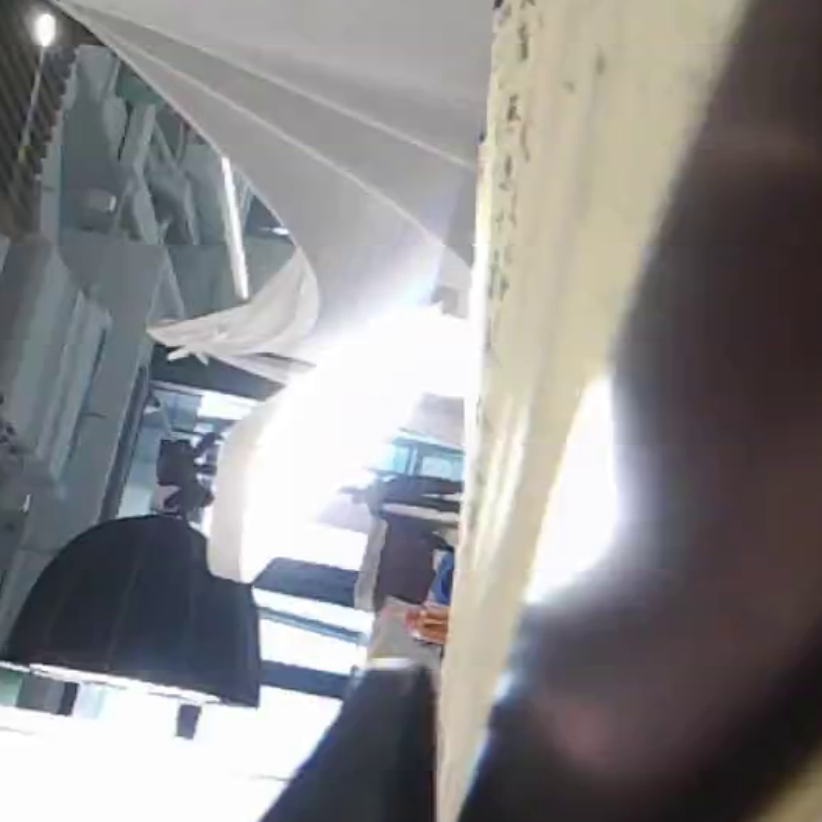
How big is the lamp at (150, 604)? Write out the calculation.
Physical size ~ 71.1 cm
Opposite edges: (35, 584), (258, 624)
Apparent size = sqrt((258 - 35)**2 + (624 - 584)**2) = 227 px
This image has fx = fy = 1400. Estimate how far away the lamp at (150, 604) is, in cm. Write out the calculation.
Depth = focal length * physical size / apparent size = 1400 * 71.1 / 227 = 438.5 cm
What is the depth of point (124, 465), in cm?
614.8
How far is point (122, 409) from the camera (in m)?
6.300
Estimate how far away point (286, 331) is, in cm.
295.4
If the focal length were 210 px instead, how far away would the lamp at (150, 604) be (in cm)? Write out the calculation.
Depth = focal length * physical size / apparent size = 210 * 71.1 / 227 = 65.8 cm
